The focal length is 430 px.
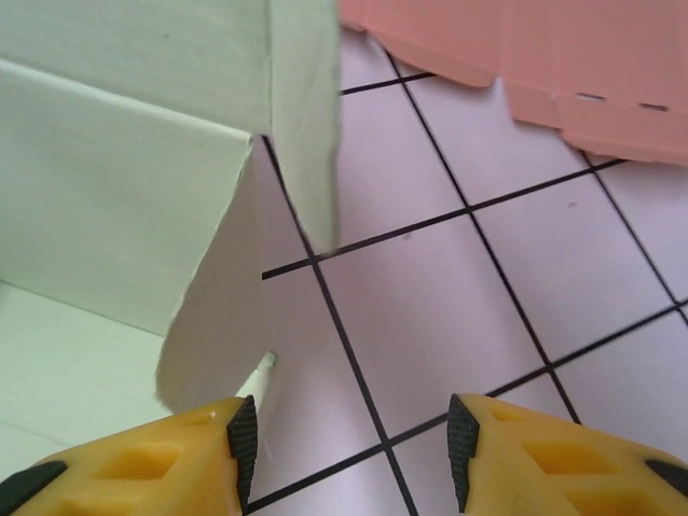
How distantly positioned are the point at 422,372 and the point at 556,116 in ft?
0.65

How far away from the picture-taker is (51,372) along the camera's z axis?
7.44 inches

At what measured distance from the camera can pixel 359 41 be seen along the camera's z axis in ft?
0.95

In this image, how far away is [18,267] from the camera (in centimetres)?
17.7

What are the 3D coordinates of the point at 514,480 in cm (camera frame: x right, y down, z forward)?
(2.4, 3.2, 6.0)

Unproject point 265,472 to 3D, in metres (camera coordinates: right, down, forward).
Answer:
(-0.035, 0.097, 0.191)

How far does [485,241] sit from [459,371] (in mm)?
78

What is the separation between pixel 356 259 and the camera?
234 millimetres

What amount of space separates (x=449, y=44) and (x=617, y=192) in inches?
5.95

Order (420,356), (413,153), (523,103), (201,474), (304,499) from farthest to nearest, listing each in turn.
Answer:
1. (523,103)
2. (413,153)
3. (420,356)
4. (304,499)
5. (201,474)

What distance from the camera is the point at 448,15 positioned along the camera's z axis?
30.6 centimetres

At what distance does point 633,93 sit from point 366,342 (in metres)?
0.27

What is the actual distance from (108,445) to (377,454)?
156 millimetres

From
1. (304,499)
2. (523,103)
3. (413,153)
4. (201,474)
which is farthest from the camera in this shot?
(523,103)

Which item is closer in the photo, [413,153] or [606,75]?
[413,153]

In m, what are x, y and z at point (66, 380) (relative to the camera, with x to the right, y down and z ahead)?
(-0.125, 0.055, 0.189)

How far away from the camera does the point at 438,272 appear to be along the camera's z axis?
23.9 cm

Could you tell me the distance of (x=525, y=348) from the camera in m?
0.23

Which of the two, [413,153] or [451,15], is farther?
[451,15]

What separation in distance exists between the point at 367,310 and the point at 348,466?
0.08 m

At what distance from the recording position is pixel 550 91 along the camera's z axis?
29.9 centimetres

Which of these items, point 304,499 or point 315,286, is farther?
point 315,286

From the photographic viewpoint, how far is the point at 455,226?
0.823ft
